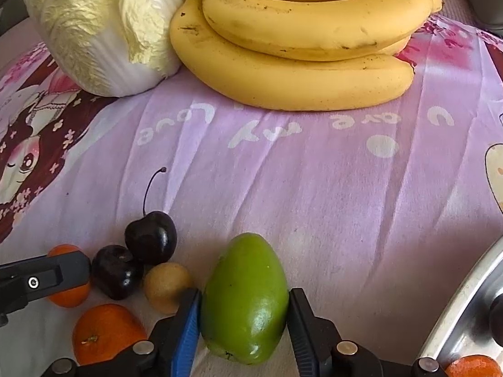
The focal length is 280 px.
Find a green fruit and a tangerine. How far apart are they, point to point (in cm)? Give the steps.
Green fruit: pixel (245, 302), depth ≈ 10.1 cm
Tangerine: pixel (108, 329), depth ≈ 11.3 cm
Offset across the image ≈ 6.7 cm
Depth offset = 11.3 - 10.1 = 1.2 cm
Total distance = √(offset across the image² + depth offset²) = √(6.7² + 1.2²) = 6.8 cm
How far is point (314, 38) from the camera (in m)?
0.125
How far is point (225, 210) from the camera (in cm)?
15.0
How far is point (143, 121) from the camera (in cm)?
18.7
